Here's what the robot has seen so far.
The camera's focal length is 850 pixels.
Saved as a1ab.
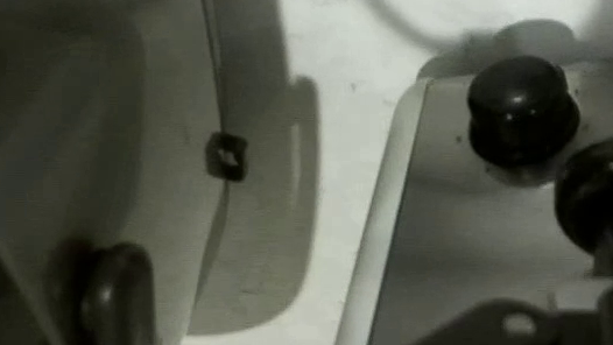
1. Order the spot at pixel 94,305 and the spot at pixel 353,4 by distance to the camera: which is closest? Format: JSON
{"answer": "spot at pixel 94,305"}
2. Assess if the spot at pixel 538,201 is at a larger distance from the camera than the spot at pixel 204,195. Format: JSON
{"answer": false}
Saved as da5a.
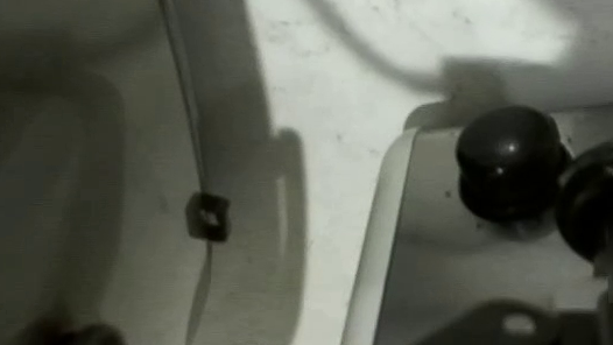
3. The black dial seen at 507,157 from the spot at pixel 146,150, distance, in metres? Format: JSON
{"answer_m": 0.084}
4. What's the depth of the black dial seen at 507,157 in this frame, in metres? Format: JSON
{"answer_m": 0.196}
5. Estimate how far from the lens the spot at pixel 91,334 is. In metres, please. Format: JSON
{"answer_m": 0.177}
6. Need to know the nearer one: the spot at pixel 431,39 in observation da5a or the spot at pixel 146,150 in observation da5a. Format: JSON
{"answer": "spot at pixel 146,150 in observation da5a"}
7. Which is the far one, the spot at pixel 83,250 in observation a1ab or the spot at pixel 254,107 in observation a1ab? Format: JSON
{"answer": "spot at pixel 254,107 in observation a1ab"}
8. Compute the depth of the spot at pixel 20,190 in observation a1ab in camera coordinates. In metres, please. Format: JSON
{"answer_m": 0.161}
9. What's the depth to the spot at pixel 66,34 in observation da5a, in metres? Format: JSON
{"answer_m": 0.170}
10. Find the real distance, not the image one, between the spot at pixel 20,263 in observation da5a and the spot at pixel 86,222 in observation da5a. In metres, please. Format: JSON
{"answer_m": 0.024}
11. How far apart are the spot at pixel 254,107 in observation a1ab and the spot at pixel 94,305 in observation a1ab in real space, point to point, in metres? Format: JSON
{"answer_m": 0.145}
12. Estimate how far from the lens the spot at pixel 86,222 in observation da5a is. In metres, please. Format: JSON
{"answer_m": 0.186}
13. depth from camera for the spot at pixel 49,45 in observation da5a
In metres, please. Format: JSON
{"answer_m": 0.165}
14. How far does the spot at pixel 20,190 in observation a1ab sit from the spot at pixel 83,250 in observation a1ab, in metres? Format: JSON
{"answer_m": 0.028}
